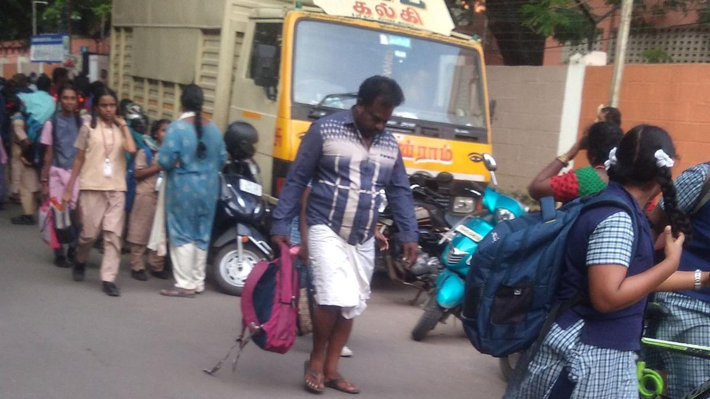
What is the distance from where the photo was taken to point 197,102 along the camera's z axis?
6.55 m

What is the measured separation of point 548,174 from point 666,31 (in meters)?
7.48

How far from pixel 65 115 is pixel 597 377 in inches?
245

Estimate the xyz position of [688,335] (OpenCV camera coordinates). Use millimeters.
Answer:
(1325, 541, 3369)

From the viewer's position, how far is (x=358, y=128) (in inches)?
181

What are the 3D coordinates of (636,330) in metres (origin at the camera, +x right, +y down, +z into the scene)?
(0.94, 0.44, 2.85)

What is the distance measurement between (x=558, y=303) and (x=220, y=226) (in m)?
4.78

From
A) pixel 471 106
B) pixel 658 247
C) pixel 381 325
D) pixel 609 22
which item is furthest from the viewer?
pixel 609 22

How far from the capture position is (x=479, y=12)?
13.9 metres

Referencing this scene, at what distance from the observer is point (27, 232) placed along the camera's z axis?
31.4 feet

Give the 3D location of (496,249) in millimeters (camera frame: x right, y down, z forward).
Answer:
(495, 176, 2965)

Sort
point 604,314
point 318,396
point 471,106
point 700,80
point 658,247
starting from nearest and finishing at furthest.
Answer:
point 604,314, point 658,247, point 318,396, point 471,106, point 700,80

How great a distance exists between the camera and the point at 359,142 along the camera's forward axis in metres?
4.60

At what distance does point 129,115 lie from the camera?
8031mm

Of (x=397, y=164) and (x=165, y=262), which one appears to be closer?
(x=397, y=164)

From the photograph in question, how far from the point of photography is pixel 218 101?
8.41 metres

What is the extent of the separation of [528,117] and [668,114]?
2.45 metres

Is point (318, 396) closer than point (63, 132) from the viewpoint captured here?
Yes

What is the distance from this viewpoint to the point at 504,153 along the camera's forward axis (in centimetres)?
1253

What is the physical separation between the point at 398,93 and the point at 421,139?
299cm

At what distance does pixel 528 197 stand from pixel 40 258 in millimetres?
6218

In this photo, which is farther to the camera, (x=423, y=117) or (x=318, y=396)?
(x=423, y=117)

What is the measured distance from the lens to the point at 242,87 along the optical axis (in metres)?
8.09
